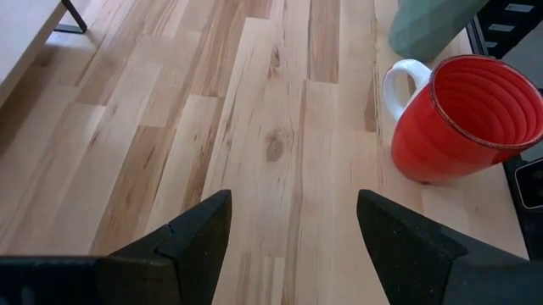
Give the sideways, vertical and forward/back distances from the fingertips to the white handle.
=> 11.0 centimetres to the right, 4.7 centimetres up, 15.6 centimetres forward.
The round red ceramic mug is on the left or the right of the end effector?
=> Right.
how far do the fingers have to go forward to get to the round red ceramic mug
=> 15.8 centimetres.
